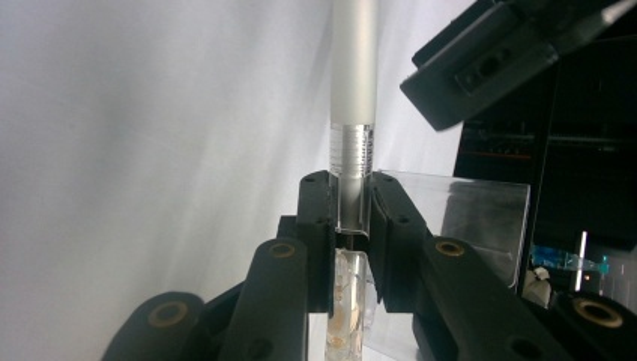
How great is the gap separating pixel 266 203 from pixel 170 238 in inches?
1.97

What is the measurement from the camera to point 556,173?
1.631 m

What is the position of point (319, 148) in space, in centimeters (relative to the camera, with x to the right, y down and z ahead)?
(0.1, -1.8, 18.7)

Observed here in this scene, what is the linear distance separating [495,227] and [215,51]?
18.3 centimetres

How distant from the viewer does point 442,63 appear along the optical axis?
0.113 meters

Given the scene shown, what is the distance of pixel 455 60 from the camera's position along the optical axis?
0.110 meters

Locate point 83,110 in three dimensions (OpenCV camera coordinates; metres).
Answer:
(-0.066, -0.019, 0.091)

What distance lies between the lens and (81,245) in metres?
0.095

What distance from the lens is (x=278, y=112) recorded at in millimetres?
156

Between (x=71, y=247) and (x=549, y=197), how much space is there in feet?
6.357

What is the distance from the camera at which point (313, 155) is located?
18.3 centimetres

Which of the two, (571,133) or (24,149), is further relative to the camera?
(571,133)

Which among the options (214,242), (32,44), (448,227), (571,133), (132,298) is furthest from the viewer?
(571,133)

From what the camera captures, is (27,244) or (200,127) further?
(200,127)

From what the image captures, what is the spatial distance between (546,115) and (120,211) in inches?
53.87

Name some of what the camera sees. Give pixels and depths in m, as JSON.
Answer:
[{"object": "frosted barrel", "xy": [353, 68], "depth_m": 0.086}]

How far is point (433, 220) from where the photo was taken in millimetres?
220

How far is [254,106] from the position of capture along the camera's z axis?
0.143 meters
